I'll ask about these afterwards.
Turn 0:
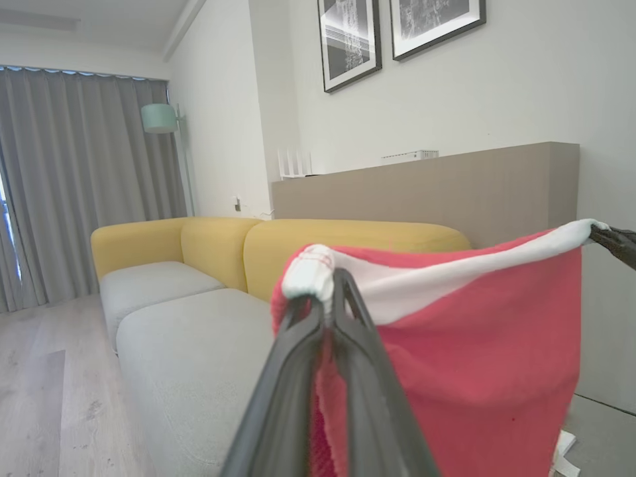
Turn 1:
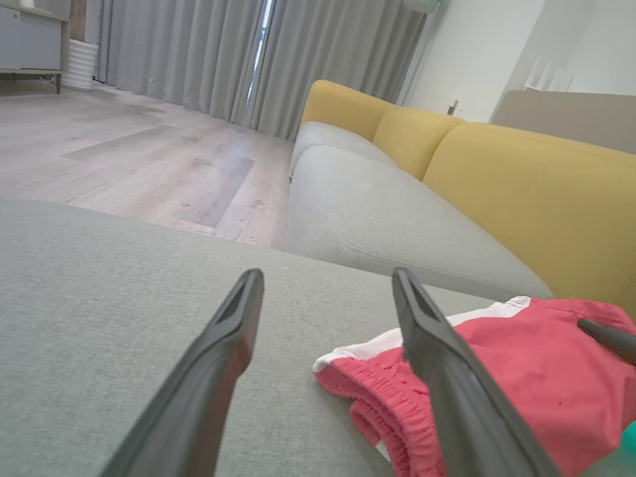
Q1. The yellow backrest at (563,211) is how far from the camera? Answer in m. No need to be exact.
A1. about 0.8 m

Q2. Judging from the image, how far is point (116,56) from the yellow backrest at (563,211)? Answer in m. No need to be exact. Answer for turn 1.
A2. about 3.8 m

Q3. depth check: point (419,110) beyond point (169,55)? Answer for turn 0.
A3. no

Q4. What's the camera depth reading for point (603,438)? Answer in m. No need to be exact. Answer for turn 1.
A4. about 0.2 m

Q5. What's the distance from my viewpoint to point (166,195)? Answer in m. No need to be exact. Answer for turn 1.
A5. about 1.3 m

